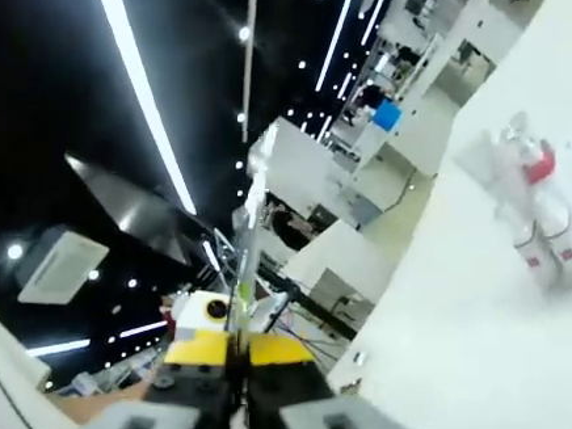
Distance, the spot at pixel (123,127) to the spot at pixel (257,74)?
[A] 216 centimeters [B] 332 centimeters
A
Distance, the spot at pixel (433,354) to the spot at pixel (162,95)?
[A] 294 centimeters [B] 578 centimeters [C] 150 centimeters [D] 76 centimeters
A
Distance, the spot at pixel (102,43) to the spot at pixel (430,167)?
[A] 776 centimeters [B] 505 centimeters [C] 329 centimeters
C
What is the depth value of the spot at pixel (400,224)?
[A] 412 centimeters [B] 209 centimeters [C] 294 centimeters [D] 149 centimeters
C
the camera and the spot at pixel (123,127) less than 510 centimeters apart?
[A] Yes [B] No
A
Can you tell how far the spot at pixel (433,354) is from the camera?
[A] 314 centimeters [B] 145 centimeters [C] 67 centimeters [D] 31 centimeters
D
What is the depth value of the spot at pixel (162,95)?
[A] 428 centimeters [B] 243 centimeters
B
